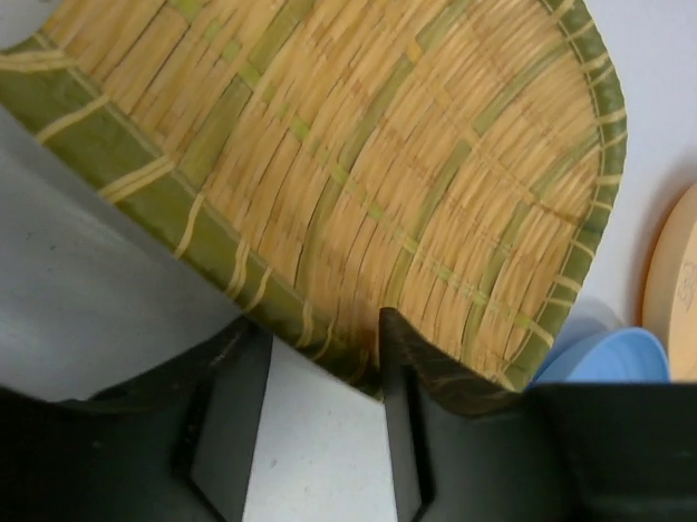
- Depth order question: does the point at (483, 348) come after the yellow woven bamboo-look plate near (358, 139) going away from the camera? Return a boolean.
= True
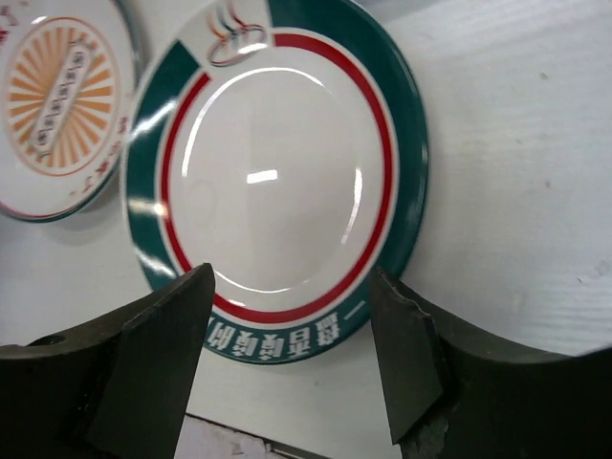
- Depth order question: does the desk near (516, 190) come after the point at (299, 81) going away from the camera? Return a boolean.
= False
